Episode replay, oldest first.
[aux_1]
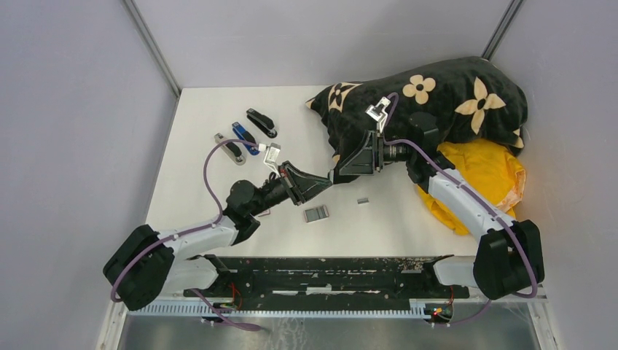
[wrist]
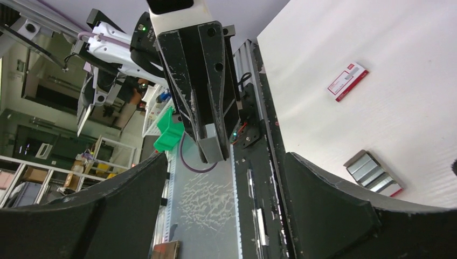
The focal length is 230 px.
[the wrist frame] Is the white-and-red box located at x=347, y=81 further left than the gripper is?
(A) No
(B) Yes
A
